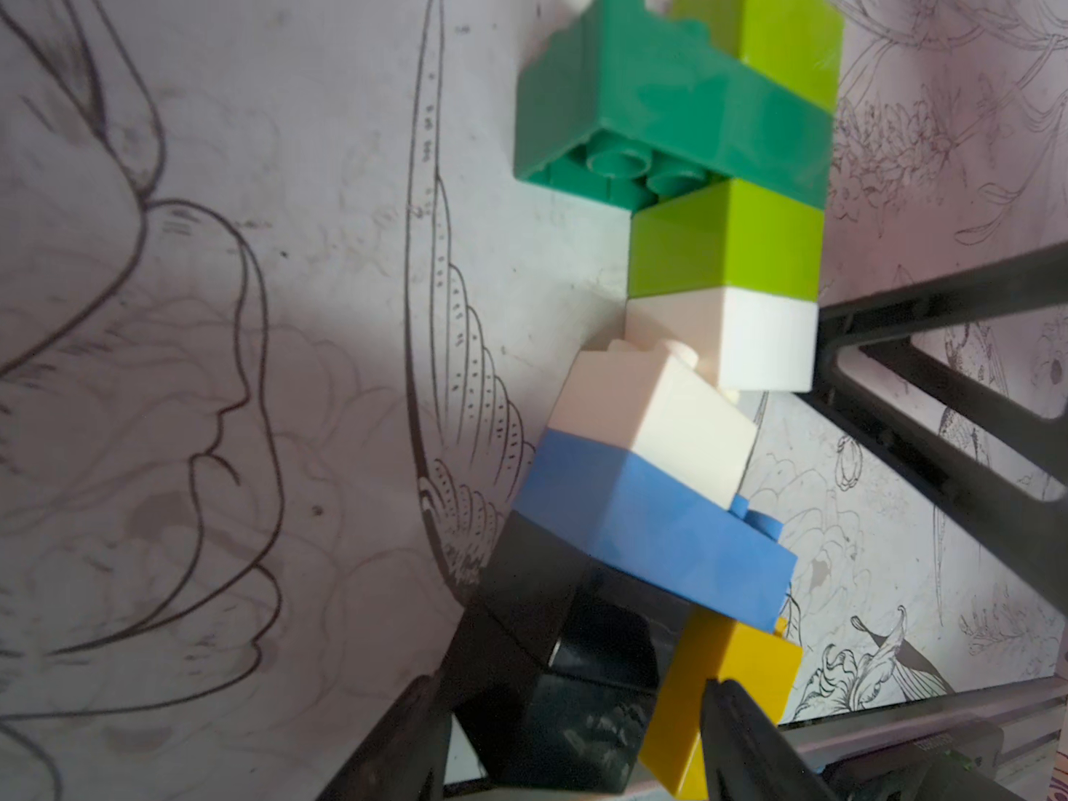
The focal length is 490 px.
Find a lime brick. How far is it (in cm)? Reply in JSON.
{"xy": [731, 234], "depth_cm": 9.7}
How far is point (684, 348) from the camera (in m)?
0.100
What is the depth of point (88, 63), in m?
0.068
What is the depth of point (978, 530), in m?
0.093
